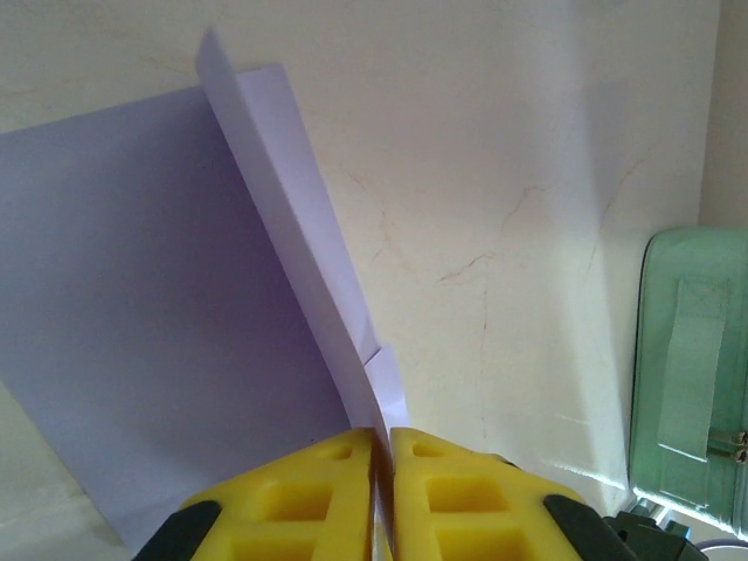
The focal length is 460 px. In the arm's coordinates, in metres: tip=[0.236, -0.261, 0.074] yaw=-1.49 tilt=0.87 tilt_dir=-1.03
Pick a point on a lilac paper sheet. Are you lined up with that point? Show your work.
Lilac paper sheet: at (153, 293)
Going straight down, the gripper lands at: (235, 386)
Gap right in the picture ≈ -0.022 m
Gap up in the picture ≈ 0.030 m
Picture right, in the arm's axes = (cos(yaw), sin(yaw)) = (cos(-1.49), sin(-1.49)) = (0.081, -0.997)
Picture up, in the arm's axes = (-sin(yaw), cos(yaw)) = (0.997, 0.081)
Move = gap right × picture right + gap up × picture up = -0.022 × (0.081, -0.997) + 0.030 × (0.997, 0.081) = (0.028, 0.024) m
Target = tip + move = (0.236, -0.261) + (0.028, 0.024) = (0.264, -0.237) m
Distance to move = √(0.028² + 0.024²) = 0.037 m
Lined up (within 0.02 m)? 0.037 ≥ 0.02, so no
